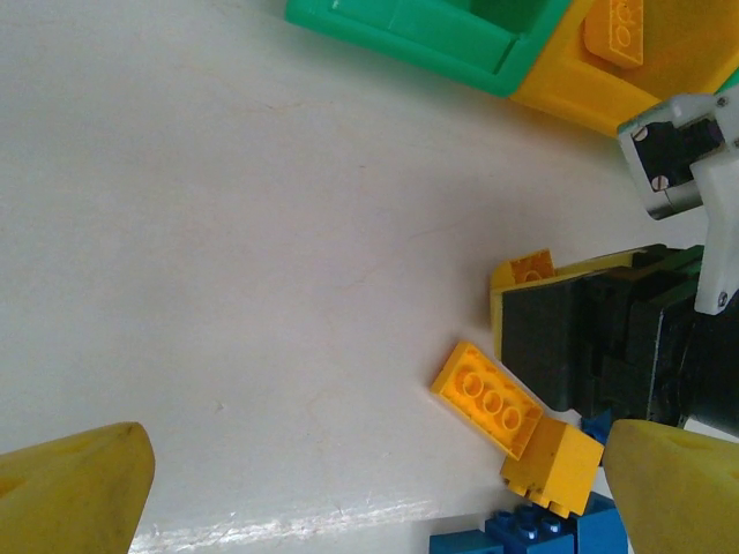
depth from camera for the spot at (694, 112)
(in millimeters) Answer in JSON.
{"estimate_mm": 150}
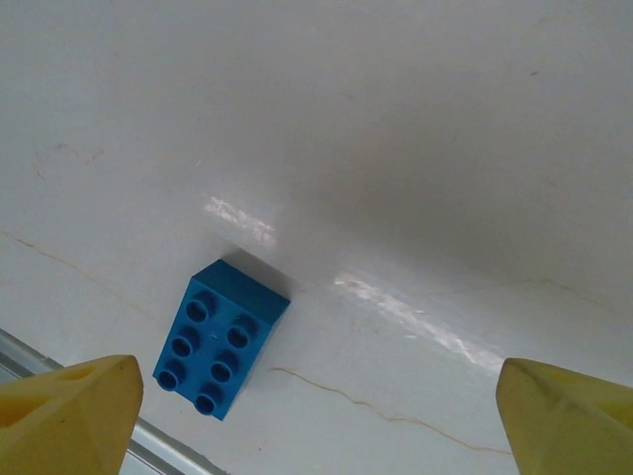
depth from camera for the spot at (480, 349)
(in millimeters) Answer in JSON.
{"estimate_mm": 129}
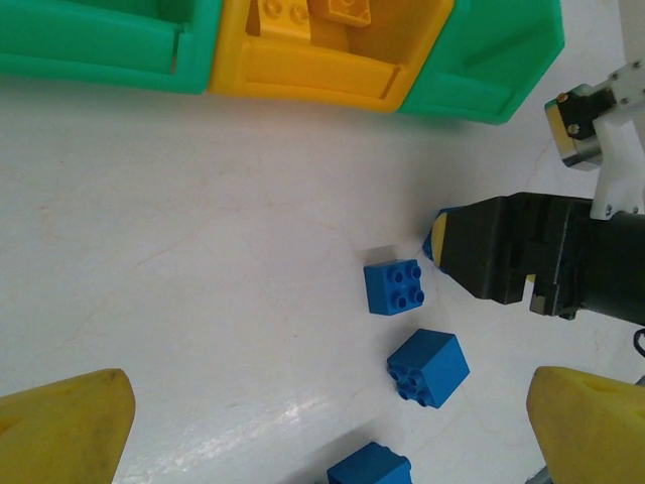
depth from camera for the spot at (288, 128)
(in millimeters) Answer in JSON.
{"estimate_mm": 239}
